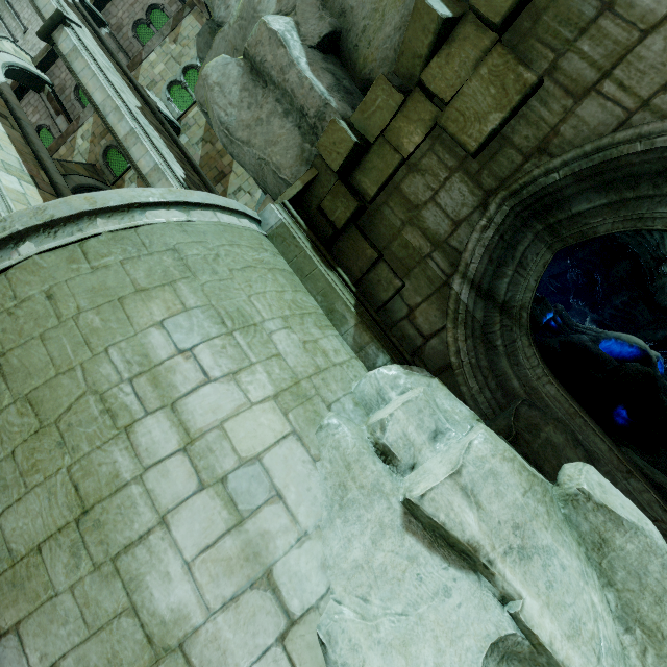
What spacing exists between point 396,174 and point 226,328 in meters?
3.34

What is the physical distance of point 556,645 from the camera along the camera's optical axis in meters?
2.36

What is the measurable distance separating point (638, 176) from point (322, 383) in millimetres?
4126

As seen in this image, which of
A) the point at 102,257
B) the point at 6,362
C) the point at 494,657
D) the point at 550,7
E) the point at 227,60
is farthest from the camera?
the point at 227,60

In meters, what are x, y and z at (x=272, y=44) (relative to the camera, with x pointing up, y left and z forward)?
(4.60, 0.97, 5.30)

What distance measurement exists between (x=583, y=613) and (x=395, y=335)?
356cm

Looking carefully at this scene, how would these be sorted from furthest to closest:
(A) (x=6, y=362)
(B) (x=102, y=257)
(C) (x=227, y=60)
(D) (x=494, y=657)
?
(C) (x=227, y=60)
(B) (x=102, y=257)
(A) (x=6, y=362)
(D) (x=494, y=657)

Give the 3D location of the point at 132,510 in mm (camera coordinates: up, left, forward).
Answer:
(-1336, 1517, 2521)

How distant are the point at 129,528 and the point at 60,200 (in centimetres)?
316

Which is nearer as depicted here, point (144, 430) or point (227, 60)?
point (144, 430)

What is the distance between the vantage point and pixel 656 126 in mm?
3223

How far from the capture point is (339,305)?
4.70 metres

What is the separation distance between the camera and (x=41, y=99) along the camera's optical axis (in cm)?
1767

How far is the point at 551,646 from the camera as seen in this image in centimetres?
235

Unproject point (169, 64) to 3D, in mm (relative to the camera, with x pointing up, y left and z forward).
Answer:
(12206, 7437, 15109)

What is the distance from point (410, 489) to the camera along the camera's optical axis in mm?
2822

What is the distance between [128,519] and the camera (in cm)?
250

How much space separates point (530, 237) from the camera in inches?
170

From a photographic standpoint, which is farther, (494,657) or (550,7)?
(550,7)

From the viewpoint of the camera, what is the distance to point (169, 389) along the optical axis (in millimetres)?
2896

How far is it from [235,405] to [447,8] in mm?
5092

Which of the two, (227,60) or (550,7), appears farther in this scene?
(227,60)

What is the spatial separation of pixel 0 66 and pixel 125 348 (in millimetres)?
19483
